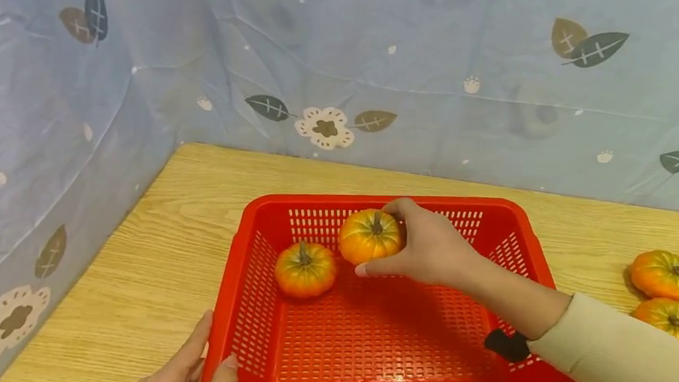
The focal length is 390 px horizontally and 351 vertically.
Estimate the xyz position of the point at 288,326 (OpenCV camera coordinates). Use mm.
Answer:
(-62, 184, 471)

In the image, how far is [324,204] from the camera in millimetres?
484

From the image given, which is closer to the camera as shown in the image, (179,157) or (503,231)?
(503,231)

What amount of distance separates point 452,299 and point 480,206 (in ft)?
0.47

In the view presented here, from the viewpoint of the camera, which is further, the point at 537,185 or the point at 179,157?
the point at 179,157

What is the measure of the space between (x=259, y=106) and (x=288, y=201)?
218 millimetres

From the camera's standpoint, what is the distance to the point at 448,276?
1.099 ft

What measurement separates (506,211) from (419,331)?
0.20 meters

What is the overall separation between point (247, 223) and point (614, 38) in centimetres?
48.6

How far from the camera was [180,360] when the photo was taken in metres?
0.33

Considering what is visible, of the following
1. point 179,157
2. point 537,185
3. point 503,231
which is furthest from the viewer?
point 179,157

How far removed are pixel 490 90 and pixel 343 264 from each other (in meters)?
0.33

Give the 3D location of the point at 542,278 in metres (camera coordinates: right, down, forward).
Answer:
(0.224, 0.107, 0.397)

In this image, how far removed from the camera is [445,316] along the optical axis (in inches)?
18.50

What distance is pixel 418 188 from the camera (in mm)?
624

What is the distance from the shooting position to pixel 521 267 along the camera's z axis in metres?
0.43

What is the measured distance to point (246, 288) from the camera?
0.42m

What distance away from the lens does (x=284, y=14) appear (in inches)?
19.82

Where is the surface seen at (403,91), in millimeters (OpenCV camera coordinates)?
(90, -153, 549)

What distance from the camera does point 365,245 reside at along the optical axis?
41.4 cm

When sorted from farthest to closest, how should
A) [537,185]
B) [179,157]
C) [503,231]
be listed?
[179,157] → [537,185] → [503,231]

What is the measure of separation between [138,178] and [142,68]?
0.554 feet

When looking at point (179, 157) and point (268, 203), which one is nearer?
point (268, 203)
